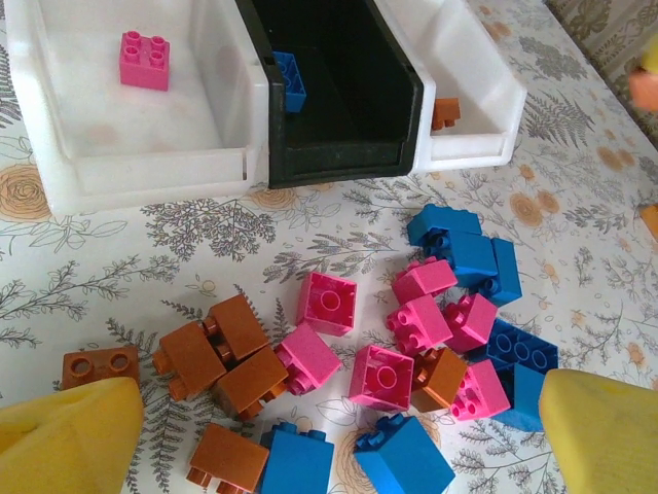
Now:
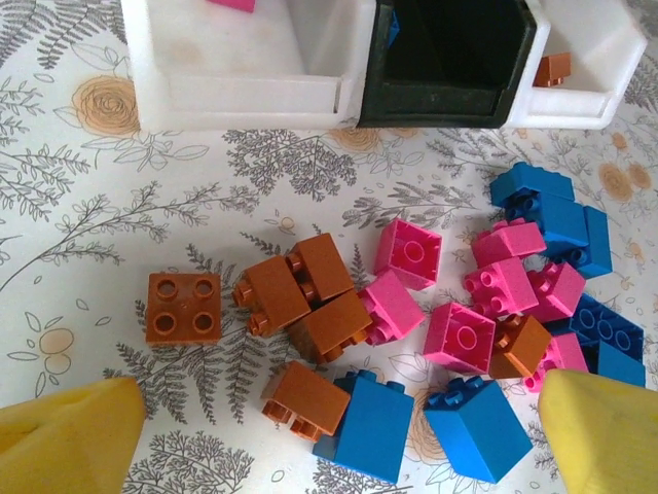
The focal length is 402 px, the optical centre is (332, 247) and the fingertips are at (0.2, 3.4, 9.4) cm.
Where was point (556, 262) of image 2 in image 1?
[470, 293]
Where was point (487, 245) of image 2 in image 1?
[404, 285]
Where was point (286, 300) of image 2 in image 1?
[201, 364]
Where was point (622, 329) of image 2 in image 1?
[538, 349]
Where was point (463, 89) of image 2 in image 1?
[366, 144]
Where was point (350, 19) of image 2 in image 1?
[248, 96]
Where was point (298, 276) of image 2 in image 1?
[214, 338]
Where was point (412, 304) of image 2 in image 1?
[327, 352]
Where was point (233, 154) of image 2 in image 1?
[152, 226]
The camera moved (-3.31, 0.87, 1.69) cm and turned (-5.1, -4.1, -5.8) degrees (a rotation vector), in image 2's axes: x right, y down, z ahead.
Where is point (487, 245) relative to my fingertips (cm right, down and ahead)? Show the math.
In image 1: (404, 285)
Lens distortion: small
Corrected for the turn = (404, 285) rotated by (5.1, 4.1, 5.8) degrees = (431, 258)
Disparity in x = 431 - 487 = -56 px
Pixels from centre = 431 - 332 = 99 px
Depth = (focal length × move right - pixels from centre × move ahead) / disparity = (402 × (-3.31) - 99 × 1.69) / (-56) = (-1330.62 - 167.31) / (-56) = -1497.93 / (-56) = 26.7 cm
Right of the camera = (x - centre x) × depth / focal length = (487 - 332) × 26.7 / 402 = 10.3 cm
Down from the camera = (y - centre y) × depth / focal length = (245 - 247) × 26.7 / 402 = -0.1 cm
From the fingertips = (right, down, depth) - fingertips = (10.3, -0.1, 26.7) - (0.2, 3.4, 9.4) = (10.1, -3.5, 17.3) cm
If I closed now, would that point be between the fingertips? no
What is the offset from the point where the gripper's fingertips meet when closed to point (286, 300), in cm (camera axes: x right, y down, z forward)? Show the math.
In image 1: (201, 364)
Lens distortion: small
Corrected for the turn = (201, 364) rotated by (5.1, 4.1, 5.8) degrees = (226, 312)
Disparity in x = 226 - 286 = -60 px
Pixels from centre = 226 - 332 = -106 px
Depth = (focal length × move right - pixels from centre × move ahead) / disparity = (402 × (-3.31) - (-106) × 1.69) / (-60) = (-1330.62 - (-179.14)) / (-60) = -1151.48 / (-60) = 19.2 cm
Right of the camera = (x - centre x) × depth / focal length = (286 - 332) × 19.2 / 402 = -2.2 cm
Down from the camera = (y - centre y) × depth / focal length = (300 - 247) × 19.2 / 402 = 2.5 cm
From the fingertips = (right, down, depth) - fingertips = (-2.2, 2.5, 19.2) - (0.2, 3.4, 9.4) = (-2.4, -0.9, 9.8) cm
If I closed now, would that point be between the fingertips? no
